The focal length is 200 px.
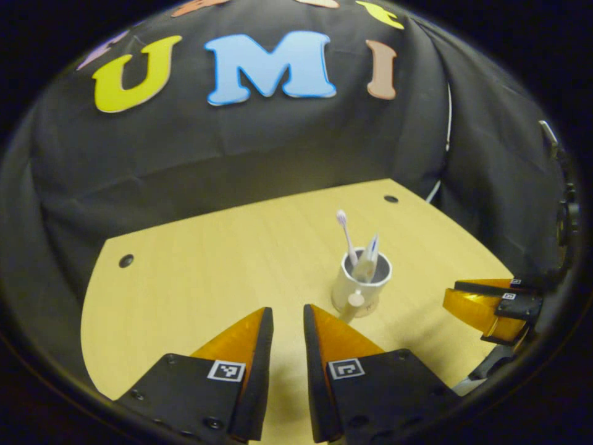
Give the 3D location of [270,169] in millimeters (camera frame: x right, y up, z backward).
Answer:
(-81, 192, -603)

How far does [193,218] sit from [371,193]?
25.55 inches

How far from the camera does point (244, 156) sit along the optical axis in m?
0.55

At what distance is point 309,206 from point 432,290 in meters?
0.46

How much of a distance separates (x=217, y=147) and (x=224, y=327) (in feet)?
1.72

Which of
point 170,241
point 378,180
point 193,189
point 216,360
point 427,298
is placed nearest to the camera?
point 216,360

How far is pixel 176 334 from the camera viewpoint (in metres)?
0.25

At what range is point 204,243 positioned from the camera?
47.2 centimetres

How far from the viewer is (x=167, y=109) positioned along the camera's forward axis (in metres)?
0.37

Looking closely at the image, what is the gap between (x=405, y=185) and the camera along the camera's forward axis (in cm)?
82.0

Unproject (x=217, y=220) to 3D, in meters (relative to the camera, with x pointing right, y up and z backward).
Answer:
(-0.238, 0.006, -0.558)

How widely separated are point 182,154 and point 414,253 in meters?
0.72

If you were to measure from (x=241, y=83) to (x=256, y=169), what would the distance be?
316mm

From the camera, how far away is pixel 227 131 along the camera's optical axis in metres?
0.49

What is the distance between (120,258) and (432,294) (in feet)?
2.68

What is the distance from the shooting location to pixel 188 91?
14.34 inches

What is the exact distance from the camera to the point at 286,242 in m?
0.48

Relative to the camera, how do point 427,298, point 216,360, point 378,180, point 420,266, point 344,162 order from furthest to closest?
point 378,180 > point 344,162 > point 420,266 > point 427,298 > point 216,360

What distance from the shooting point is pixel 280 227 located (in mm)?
539

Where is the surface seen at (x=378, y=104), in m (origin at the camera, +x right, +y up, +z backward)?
(0.301, 0.475, -0.534)

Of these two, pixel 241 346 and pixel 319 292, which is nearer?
pixel 241 346

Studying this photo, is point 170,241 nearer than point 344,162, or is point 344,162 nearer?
point 170,241
